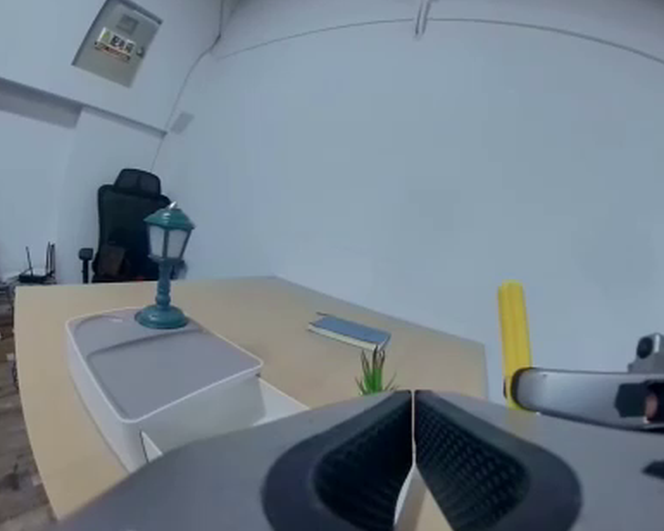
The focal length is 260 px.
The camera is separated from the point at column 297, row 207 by 1.24 meters.
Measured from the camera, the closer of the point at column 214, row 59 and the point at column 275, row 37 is the point at column 275, row 37.
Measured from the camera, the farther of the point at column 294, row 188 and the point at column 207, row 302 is the point at column 294, row 188.
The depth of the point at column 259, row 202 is 1.37 meters.
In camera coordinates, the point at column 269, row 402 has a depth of 0.34 meters.
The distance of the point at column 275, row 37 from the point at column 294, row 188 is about 1.13 meters.
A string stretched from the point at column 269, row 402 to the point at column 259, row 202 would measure 1.18 meters.
